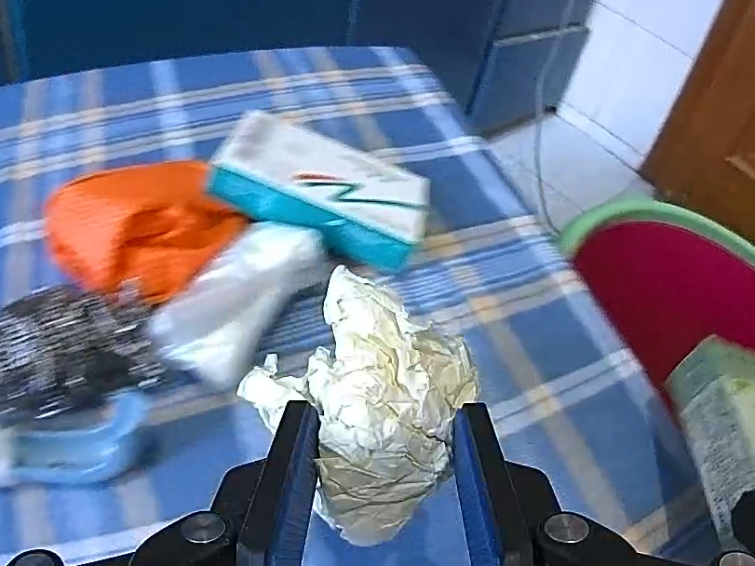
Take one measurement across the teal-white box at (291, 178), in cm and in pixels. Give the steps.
True size ≈ 9.1 cm
Edges: (219, 148), (424, 234)
Apparent size = √((424 − 219)² + (234 − 148)²) = 222 px
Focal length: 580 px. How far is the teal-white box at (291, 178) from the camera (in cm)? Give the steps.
Distance from the camera = focal length × true size ÷ apparent size = 580 × 9.1 ÷ 222 = 23.8 cm
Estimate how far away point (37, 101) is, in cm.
29.3
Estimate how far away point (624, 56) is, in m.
1.256
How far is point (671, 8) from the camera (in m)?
1.106
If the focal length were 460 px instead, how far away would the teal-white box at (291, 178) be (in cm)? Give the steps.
Distance from the camera = focal length × true size ÷ apparent size = 460 × 9.1 ÷ 222 = 18.9 cm
